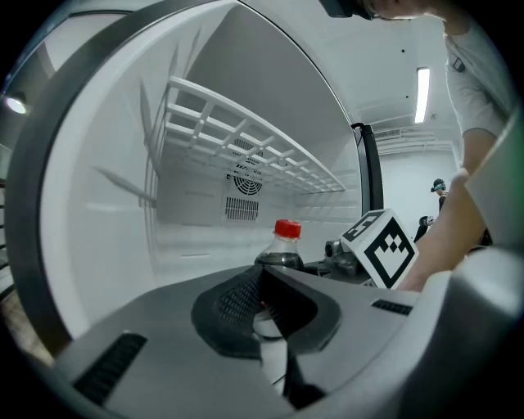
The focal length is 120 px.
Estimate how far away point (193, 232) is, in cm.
21.3
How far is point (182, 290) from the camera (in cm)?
6.0
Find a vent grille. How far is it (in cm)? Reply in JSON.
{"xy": [239, 209], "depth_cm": 27.7}
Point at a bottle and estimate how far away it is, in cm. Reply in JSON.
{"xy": [282, 252], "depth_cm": 15.8}
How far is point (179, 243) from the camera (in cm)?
19.7
